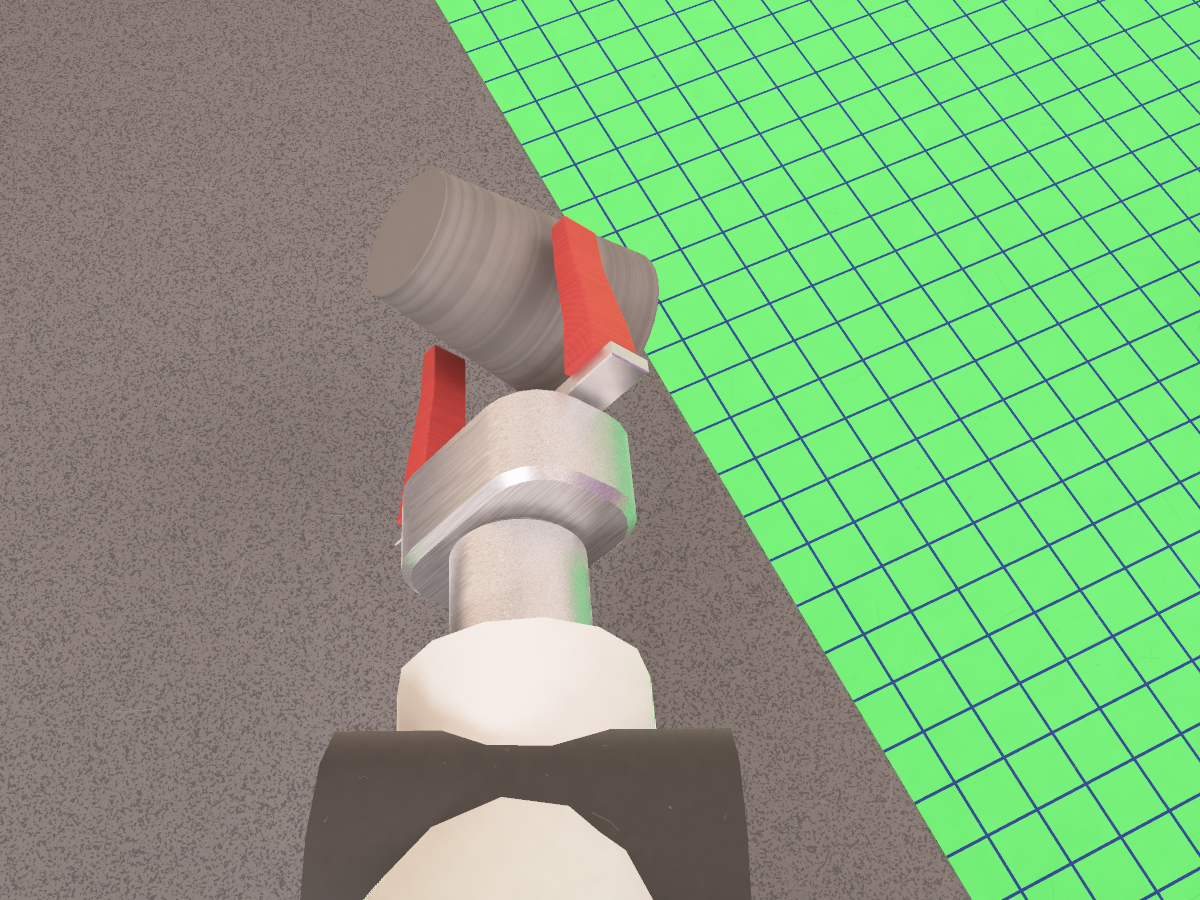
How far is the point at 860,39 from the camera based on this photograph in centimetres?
164.2

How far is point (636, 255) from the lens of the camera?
0.546 m

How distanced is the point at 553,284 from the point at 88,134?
34.4 centimetres

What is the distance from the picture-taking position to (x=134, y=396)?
657 mm

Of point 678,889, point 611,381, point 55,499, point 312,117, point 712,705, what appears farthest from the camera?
point 312,117

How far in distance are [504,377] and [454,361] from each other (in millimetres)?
26

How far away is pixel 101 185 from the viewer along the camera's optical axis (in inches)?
28.16

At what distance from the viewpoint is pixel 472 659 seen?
15.40 inches

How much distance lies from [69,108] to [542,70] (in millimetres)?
939

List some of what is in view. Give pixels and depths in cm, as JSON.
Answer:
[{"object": "cup", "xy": [493, 278], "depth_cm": 50.3}]

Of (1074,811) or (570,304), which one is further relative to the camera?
(1074,811)

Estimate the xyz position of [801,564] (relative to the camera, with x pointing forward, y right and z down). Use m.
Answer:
(1.327, 0.188, 0.107)

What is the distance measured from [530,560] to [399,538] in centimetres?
9.6

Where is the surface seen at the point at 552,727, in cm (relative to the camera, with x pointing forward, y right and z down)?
(37.5, -1.3, 7.3)

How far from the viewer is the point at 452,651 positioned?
0.396 metres

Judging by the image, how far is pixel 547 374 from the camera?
1.732ft

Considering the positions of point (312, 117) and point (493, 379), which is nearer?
point (493, 379)

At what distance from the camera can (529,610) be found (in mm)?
417
